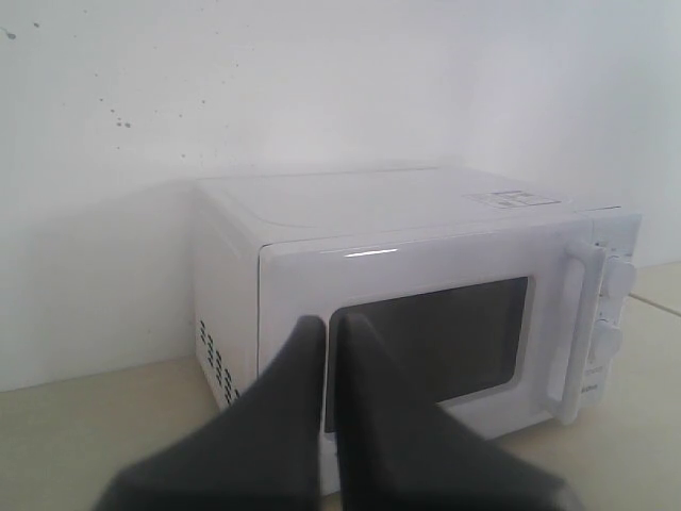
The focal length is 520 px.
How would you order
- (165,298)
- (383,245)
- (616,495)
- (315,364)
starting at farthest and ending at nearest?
(165,298) → (616,495) → (383,245) → (315,364)

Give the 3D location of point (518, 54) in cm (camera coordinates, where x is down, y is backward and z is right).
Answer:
(-27.8, -82.7, 28.3)

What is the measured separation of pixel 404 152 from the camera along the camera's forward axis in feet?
2.566

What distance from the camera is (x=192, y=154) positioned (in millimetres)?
645

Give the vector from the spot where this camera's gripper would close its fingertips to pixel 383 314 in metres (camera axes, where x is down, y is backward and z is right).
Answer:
(0.038, -0.324, 0.037)

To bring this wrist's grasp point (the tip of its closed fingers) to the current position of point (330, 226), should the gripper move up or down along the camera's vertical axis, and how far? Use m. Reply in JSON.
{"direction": "up", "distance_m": 0.037}

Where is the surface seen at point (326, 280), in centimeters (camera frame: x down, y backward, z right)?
(3.8, -41.0, -0.9)

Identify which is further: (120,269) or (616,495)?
(120,269)

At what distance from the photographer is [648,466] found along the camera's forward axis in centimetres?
52.6

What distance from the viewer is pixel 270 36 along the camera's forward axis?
650 millimetres

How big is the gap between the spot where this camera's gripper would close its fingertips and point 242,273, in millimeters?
347

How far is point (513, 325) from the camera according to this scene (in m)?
0.518

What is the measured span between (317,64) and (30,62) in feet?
1.069

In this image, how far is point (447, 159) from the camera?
0.820m

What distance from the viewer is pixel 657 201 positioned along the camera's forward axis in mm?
1082

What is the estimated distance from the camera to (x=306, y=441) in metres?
0.068

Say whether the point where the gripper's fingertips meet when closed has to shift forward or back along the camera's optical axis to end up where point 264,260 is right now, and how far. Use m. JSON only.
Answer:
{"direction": "forward", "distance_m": 0.284}

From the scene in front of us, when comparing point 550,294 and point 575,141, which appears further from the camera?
point 575,141

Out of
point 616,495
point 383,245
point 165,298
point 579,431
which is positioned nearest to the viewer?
point 383,245

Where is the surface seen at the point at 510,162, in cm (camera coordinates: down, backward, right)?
(-11.7, -87.9, 28.8)

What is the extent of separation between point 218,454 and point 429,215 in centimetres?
46.9

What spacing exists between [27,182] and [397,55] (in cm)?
48.9

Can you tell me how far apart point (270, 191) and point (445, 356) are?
27.0 cm

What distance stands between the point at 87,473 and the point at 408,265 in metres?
0.368

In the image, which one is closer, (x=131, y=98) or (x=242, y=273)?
(x=242, y=273)

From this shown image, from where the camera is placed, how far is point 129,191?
62.3 centimetres

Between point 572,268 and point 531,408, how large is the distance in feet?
0.517
